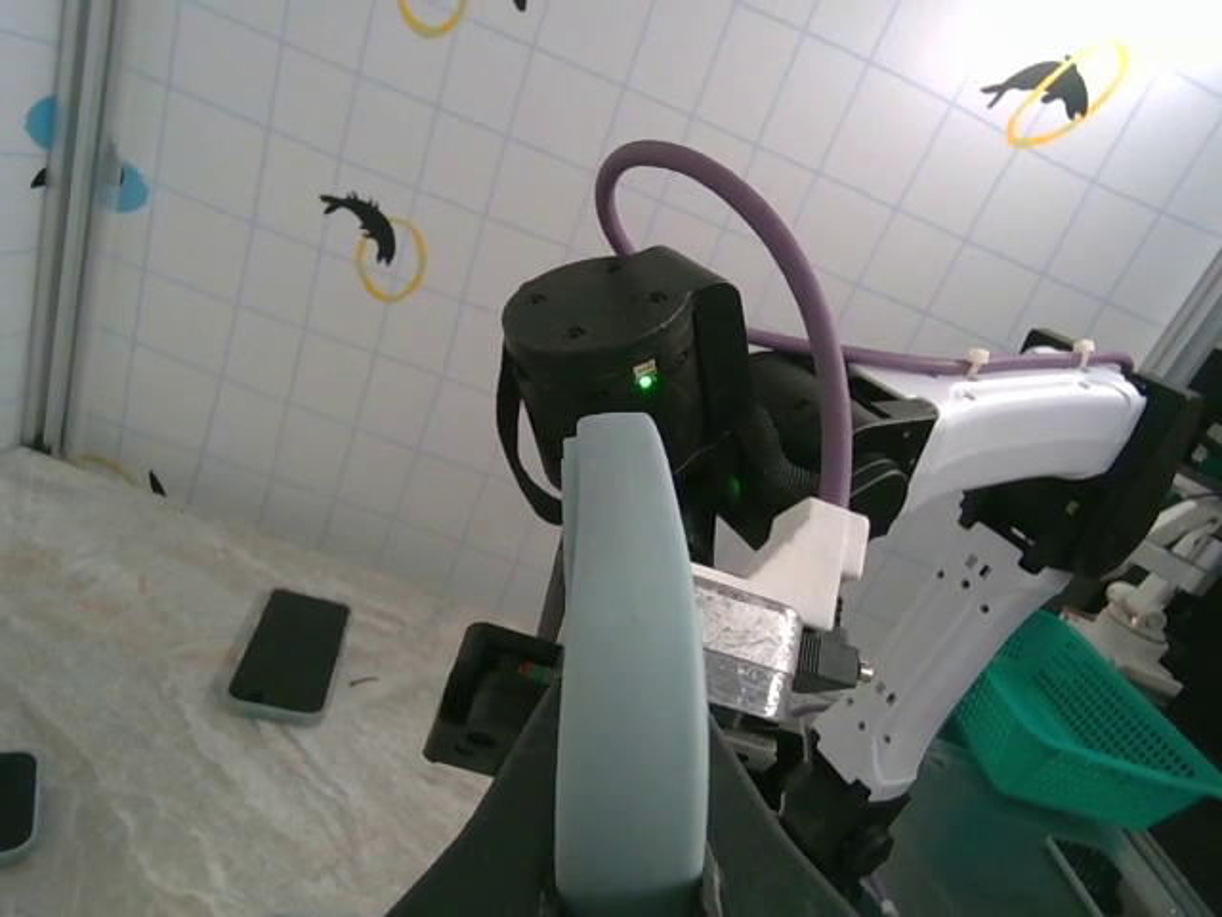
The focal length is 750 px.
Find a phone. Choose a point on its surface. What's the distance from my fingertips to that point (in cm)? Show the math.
Where the fingertips would meet: at (619, 720), depth ≈ 9.6 cm
Phone: at (281, 679), depth ≈ 57.7 cm
Forward = object depth - fingertip depth = 57.7 - 9.6 = 48.1 cm
Right of the fingertips ≈ -25.5 cm
Down from the fingertips ≈ 13.5 cm
Distance = sqrt(forward^2 + right^2 + down^2) = sqrt(48.1^2 + (-25.5)^2 + 13.5^2) = 56.1 cm
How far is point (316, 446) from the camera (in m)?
0.795
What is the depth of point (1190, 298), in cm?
72.9
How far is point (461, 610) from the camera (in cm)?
76.6
